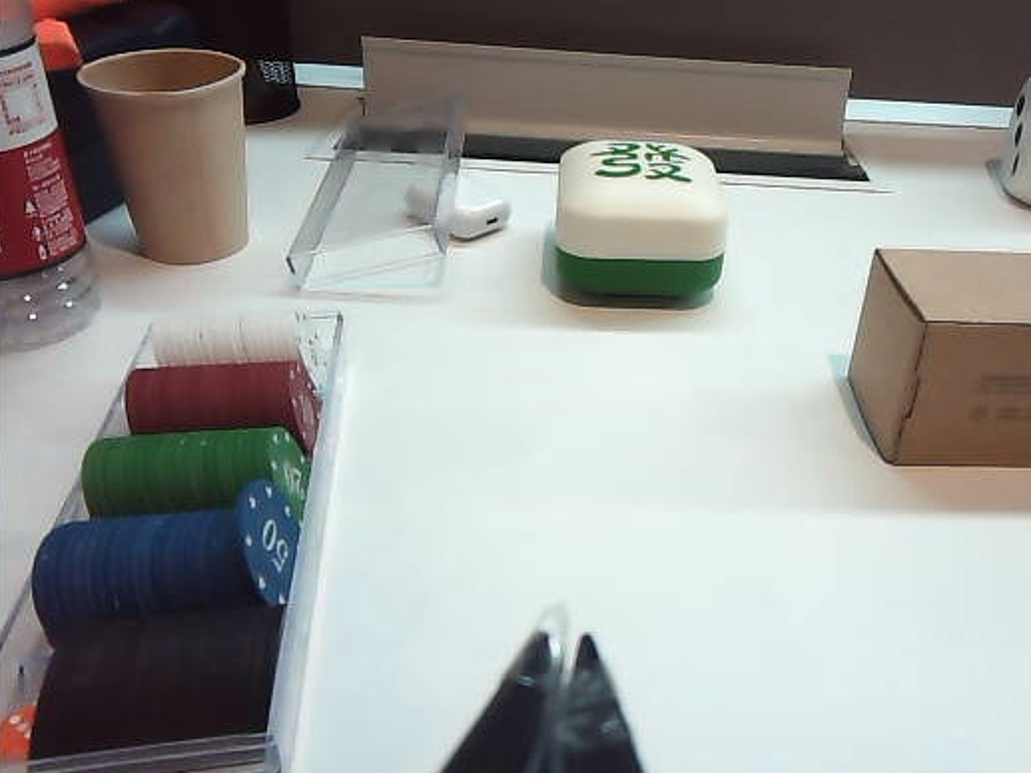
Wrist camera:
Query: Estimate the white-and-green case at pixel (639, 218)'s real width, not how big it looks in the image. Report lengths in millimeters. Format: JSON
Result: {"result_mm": 84}
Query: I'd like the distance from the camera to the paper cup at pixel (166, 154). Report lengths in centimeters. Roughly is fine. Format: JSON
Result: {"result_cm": 43}
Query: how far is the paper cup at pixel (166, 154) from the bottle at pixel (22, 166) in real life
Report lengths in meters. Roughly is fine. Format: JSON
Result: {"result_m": 0.08}
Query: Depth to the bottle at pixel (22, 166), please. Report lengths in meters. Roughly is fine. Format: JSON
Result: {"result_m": 0.36}
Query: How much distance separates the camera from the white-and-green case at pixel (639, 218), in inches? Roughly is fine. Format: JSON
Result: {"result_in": 17}
